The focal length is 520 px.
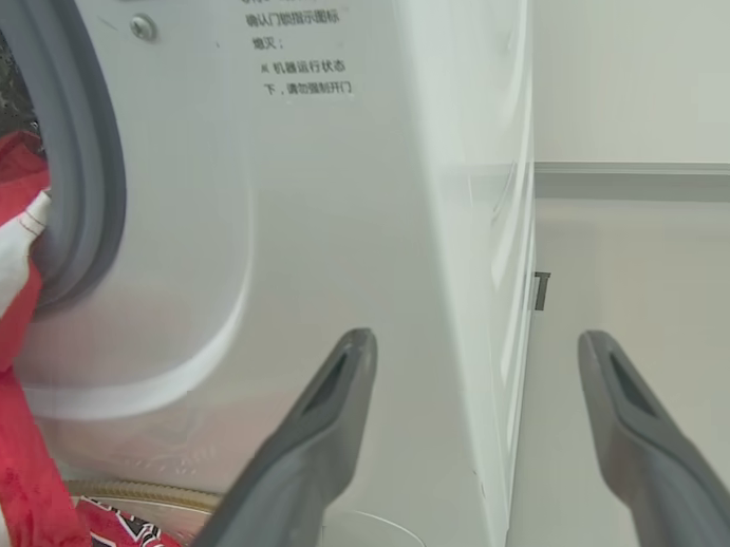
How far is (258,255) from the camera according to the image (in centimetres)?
20.9

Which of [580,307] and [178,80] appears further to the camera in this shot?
[580,307]

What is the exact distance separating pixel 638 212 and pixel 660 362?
301mm

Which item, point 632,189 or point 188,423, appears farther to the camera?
point 632,189

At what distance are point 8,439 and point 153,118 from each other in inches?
6.65

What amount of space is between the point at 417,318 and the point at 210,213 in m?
0.09

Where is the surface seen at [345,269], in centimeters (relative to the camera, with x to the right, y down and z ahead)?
(-0.7, -0.1, 20.1)

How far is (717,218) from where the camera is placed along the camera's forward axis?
2.266 ft

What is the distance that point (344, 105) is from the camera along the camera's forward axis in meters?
0.16

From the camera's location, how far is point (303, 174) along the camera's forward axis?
0.586ft

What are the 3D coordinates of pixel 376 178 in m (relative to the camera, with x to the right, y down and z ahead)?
(0.004, -0.030, 0.171)

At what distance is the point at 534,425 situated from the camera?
493 millimetres

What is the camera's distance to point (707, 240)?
0.66 metres

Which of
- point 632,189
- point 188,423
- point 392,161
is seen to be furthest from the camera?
point 632,189

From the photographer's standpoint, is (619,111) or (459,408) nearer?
(459,408)

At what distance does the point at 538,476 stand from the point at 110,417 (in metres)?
0.34

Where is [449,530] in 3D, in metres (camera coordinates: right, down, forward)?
(0.053, 0.168, 0.328)

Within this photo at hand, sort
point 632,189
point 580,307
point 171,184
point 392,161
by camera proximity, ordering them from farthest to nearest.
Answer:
1. point 632,189
2. point 580,307
3. point 171,184
4. point 392,161

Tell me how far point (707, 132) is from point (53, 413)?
30.76 inches

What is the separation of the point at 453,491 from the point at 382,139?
21.6 cm

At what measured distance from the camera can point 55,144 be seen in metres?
0.22

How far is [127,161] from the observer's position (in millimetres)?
219

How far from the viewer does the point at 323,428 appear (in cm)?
8.9
